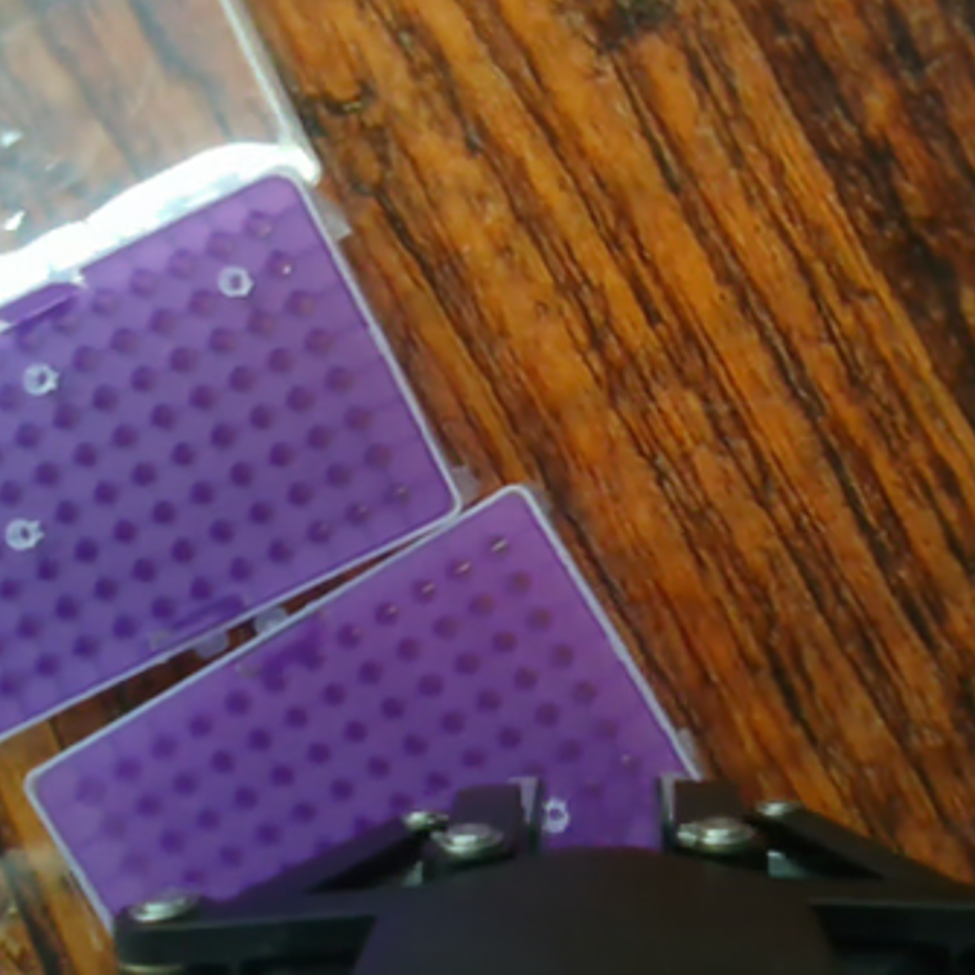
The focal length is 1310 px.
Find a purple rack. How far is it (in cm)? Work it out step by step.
Location: (129, 461)
Opposite edges: (33, 294), (200, 636)
Size in the image = √((200 − 33)² + (636 − 294)²) = 381 px
True size ≈ 7.9 cm
Distance from the camera = focal length × true size ÷ size in the image = 1310 × 7.9 ÷ 381 = 27.2 cm
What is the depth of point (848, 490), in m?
0.317
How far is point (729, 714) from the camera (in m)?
0.318
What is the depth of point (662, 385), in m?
0.317
